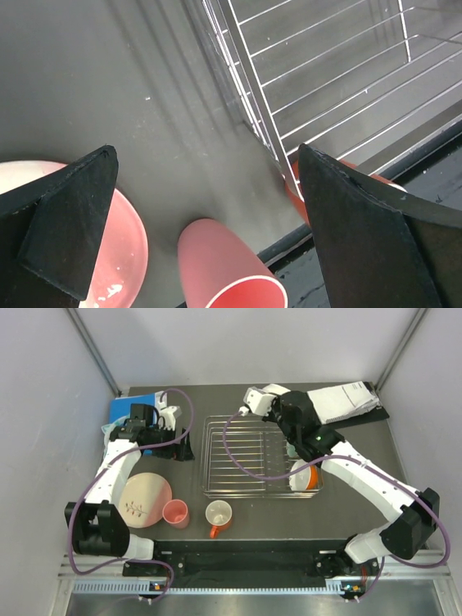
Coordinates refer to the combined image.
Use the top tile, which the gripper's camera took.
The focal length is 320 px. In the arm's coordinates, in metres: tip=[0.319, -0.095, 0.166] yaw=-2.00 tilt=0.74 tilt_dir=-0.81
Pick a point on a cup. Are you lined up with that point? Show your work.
Cup: pixel (228, 267)
Where the gripper would land if lowered straight down: (154, 103)
Gap right in the image: about 0.042 m
Gap up in the image: about -0.120 m
Image right, in the arm's axes = (cos(yaw), sin(yaw)) = (cos(-2.00), sin(-2.00)) = (-0.416, -0.909)
Image up, in the arm's axes = (-sin(yaw), cos(yaw)) = (0.909, -0.416)
Move = gap right * image right + gap up * image up = 0.042 * (-0.416, -0.909) + (-0.120) * (0.909, -0.416) = (-0.127, 0.012) m
Target = tip + move = (0.319, -0.095) + (-0.127, 0.012) = (0.192, -0.083) m
Distance to move = sqrt((-0.127)^2 + 0.012^2) = 0.128 m
Lined up (within 0.02 m)? 0.128 >= 0.02, so no
